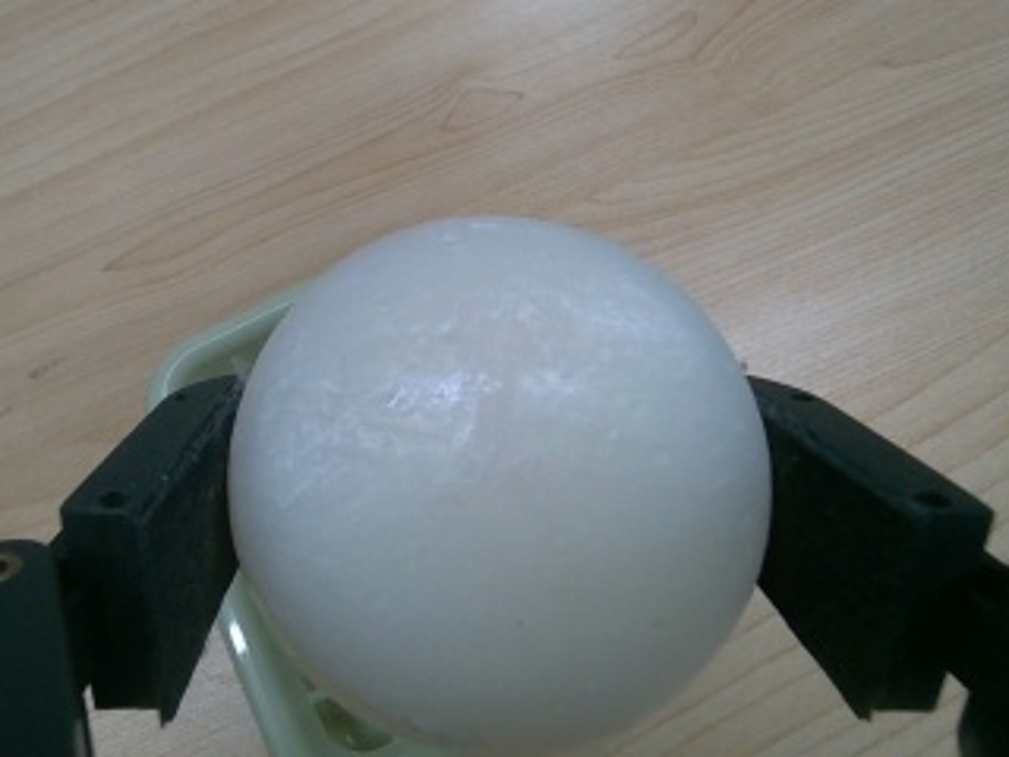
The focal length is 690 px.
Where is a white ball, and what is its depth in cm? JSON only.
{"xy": [499, 496], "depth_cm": 6.8}
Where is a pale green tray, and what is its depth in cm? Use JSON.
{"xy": [310, 730], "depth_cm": 14.7}
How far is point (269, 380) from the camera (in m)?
0.079
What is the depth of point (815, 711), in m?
0.169
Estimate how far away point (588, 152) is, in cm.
23.1
